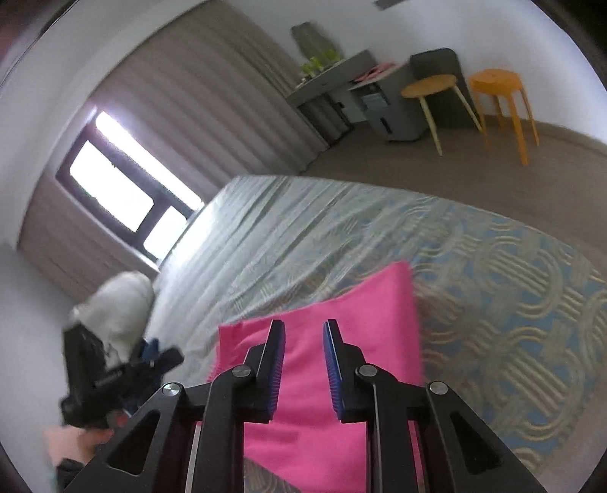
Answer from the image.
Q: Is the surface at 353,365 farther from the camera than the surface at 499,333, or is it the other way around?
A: surface at 499,333
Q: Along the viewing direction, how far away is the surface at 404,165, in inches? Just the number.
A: 50.6
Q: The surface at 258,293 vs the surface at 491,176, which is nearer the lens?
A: surface at 258,293
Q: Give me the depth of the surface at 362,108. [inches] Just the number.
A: 54.2
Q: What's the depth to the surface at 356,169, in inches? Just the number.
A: 64.5
